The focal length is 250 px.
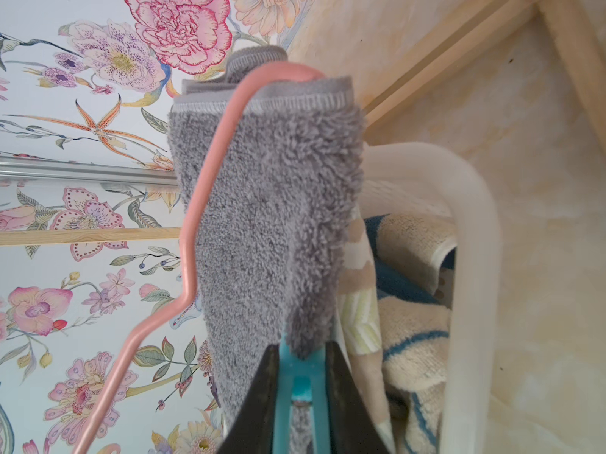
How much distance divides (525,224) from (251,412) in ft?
0.60

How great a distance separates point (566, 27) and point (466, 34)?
0.04 meters

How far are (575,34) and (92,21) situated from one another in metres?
0.47

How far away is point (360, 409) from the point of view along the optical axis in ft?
0.22

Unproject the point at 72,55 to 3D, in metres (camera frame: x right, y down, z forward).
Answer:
(-0.328, -0.227, 0.349)

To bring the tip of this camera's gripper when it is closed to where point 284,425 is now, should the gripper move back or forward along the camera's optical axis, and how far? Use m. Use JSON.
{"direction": "back", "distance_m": 0.018}

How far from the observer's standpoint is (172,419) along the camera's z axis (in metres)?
0.61

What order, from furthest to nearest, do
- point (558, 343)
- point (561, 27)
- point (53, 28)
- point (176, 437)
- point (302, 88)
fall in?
point (176, 437)
point (53, 28)
point (558, 343)
point (561, 27)
point (302, 88)

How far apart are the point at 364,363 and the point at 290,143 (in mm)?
104

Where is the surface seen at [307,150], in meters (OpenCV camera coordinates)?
(0.001, -0.023, 0.079)

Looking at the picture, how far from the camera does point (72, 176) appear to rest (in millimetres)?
581

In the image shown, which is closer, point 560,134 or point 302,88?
point 302,88

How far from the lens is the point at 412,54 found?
0.17 meters

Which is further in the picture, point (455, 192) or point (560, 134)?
point (560, 134)

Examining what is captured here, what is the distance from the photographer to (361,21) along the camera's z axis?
264 millimetres

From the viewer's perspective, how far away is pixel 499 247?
82 millimetres

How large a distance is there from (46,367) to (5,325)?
0.355 feet

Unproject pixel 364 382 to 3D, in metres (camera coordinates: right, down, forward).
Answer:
(0.030, 0.070, 0.126)

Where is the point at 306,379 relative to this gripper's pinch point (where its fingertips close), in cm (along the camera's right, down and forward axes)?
(0.1, 0.0, -1.1)

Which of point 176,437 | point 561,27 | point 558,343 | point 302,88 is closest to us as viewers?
point 302,88

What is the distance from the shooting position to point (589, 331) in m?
0.14

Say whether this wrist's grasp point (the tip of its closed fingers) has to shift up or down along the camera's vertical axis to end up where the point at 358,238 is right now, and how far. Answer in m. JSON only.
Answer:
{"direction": "up", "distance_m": 0.042}

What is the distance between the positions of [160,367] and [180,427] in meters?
0.14

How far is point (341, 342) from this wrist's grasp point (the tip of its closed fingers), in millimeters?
29

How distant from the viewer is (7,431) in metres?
0.47

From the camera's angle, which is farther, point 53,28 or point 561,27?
point 53,28

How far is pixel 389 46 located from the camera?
236 mm
